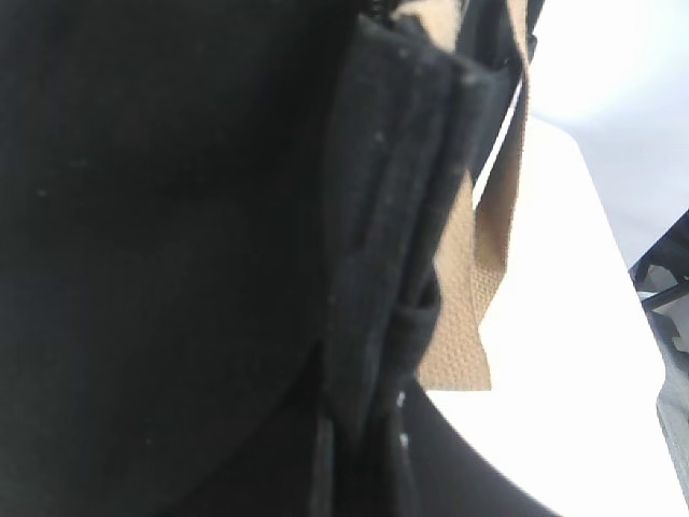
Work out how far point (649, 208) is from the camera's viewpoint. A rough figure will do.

~19 inches

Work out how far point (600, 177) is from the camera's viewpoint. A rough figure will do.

~19 inches

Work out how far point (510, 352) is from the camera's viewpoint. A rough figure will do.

~9 inches

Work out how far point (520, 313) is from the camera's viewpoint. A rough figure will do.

~10 inches

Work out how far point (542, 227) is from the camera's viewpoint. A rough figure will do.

~12 inches

